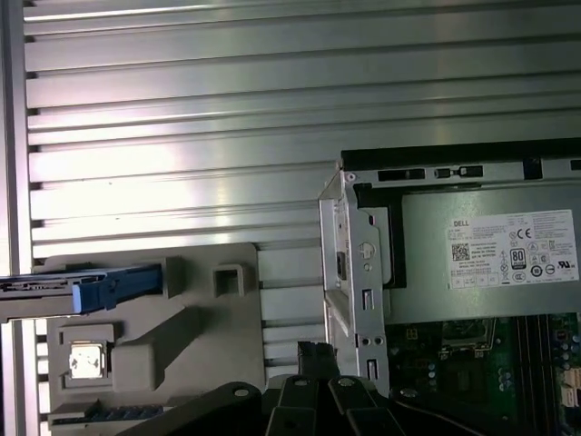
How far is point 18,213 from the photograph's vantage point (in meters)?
0.373

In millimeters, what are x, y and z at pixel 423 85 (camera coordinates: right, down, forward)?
(141, -145, 377)

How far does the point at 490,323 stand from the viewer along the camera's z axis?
1.100ft

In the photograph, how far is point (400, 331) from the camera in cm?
34.4

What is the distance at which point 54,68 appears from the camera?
37.9 centimetres

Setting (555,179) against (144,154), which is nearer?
(555,179)

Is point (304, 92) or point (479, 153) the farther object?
point (304, 92)

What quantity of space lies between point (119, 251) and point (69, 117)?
0.500 feet

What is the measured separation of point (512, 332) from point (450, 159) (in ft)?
0.783

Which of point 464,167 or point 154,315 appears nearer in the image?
point 464,167

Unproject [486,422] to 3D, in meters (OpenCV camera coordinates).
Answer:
(0.051, 0.052, 0.092)

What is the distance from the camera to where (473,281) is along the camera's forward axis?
211mm

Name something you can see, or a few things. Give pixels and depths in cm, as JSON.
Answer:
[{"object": "grey fixture", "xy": [210, 345], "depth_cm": 36.2}]

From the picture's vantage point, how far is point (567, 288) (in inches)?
8.30

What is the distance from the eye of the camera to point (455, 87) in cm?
37.7

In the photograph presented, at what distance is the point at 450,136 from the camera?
1.231 feet

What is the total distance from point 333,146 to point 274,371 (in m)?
0.239

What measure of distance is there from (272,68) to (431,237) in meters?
0.260
